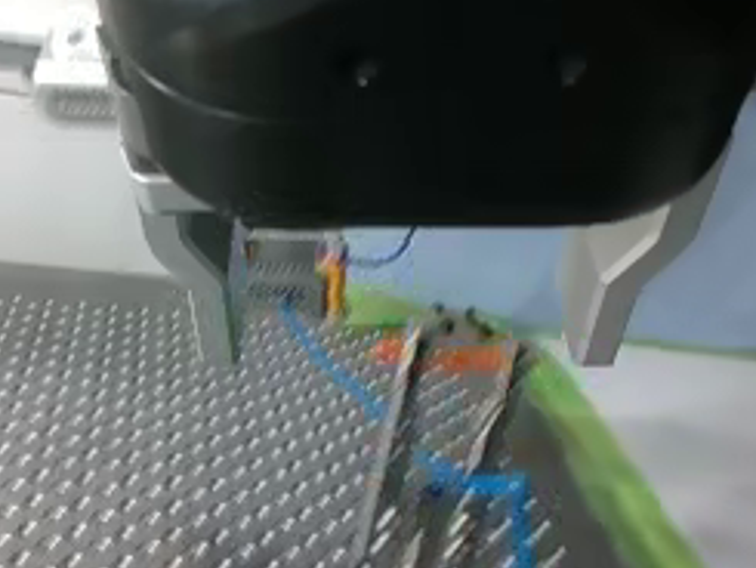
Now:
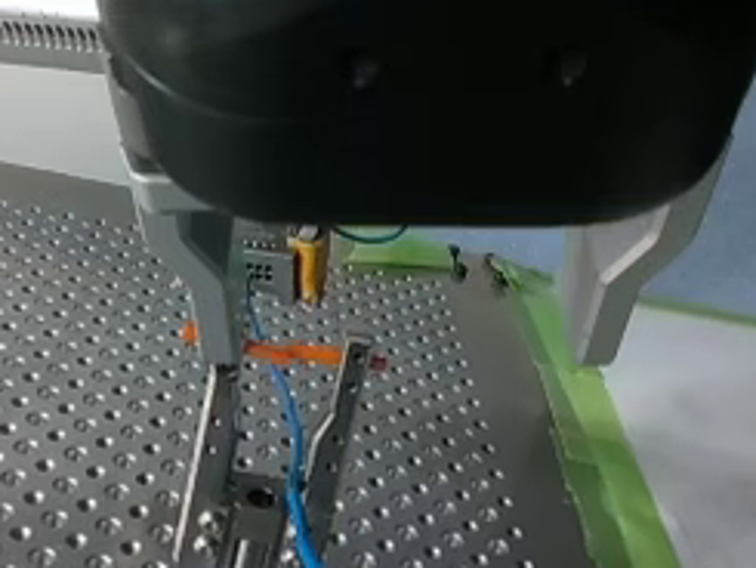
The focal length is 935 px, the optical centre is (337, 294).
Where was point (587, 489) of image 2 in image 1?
[610, 507]
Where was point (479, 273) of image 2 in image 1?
[464, 325]
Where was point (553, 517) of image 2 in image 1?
[587, 534]
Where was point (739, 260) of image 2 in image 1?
[688, 297]
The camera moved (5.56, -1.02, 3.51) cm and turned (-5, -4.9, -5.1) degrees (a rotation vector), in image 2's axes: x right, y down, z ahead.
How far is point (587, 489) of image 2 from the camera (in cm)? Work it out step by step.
Same point in image 1: (610, 507)
Lens distortion: small
With the camera's turn undone = (610, 507) rotated by (5, 4.9, 5.1) degrees = (677, 455)
Shift in x = 677 - 587 = 90 px
Pixels from centre = 677 - 337 = 340 px
Depth = (focal length × move right - pixels from centre × move ahead) / shift = (935 × 5.56 - 340 × 3.51) / 90 = (5198.6 - 1193.4) / 90 = 4005.2 / 90 = 44.5 cm
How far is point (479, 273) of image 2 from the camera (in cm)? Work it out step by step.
Same point in image 1: (464, 325)
Lens distortion: small
With the camera's turn undone = (464, 325) rotated by (5, 4.9, 5.1) degrees = (547, 258)
Shift in x = 547 - 479 = 68 px
Pixels from centre = 547 - 337 = 210 px
Depth = (focal length × move right - pixels from centre × move ahead) / shift = (935 × 5.56 - 210 × 3.51) / 68 = (5198.6 - 737.1) / 68 = 4461.5 / 68 = 65.6 cm
